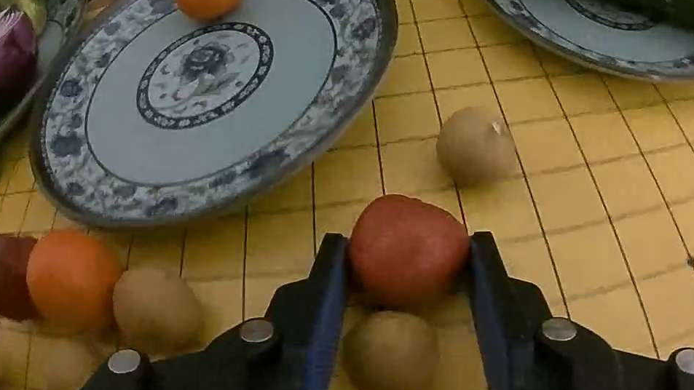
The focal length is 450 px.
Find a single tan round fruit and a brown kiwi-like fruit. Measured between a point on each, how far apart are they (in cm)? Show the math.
Single tan round fruit: pixel (474, 146), depth ≈ 13.3 cm
Brown kiwi-like fruit: pixel (392, 353), depth ≈ 9.8 cm
Offset across the image ≈ 5.4 cm
Depth offset = 13.3 - 9.8 = 3.5 cm
Straight-line distance = sqrt(offset across the image^2 + depth offset^2) = sqrt(5.4^2 + 3.5^2) = 6.4 cm
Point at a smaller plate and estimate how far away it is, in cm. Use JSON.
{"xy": [629, 57], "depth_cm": 17.7}
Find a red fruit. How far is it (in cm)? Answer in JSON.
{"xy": [407, 250], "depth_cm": 10.4}
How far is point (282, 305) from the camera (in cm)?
8.9
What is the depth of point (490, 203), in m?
0.142
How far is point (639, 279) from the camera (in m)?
0.121
